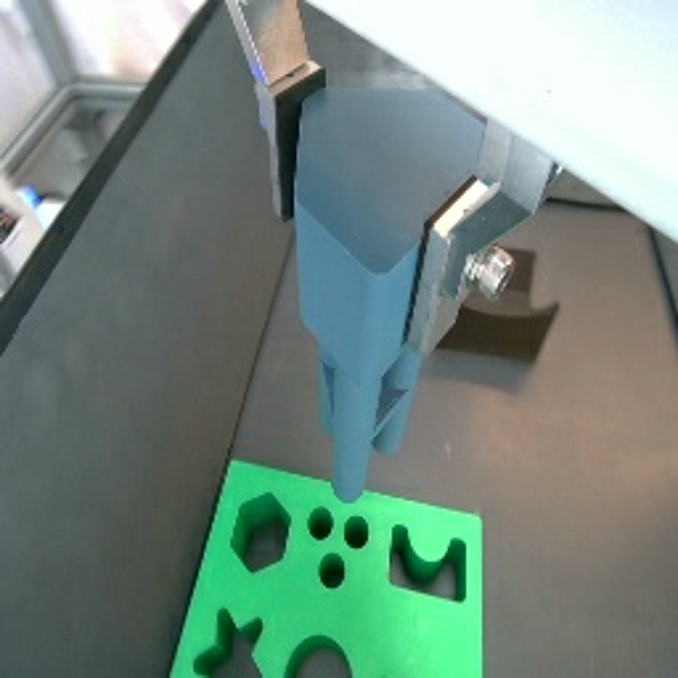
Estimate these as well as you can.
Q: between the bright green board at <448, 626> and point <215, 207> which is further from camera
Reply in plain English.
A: Point <215, 207>, I'd say.
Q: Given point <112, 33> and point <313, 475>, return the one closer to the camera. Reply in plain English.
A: Closer: point <313, 475>
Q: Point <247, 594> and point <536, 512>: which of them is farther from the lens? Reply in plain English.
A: point <536, 512>
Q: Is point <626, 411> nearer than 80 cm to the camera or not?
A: Yes.
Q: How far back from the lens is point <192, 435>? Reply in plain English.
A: About 42.0 cm.
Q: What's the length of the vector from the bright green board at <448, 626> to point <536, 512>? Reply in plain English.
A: My estimate is 14.6 cm.
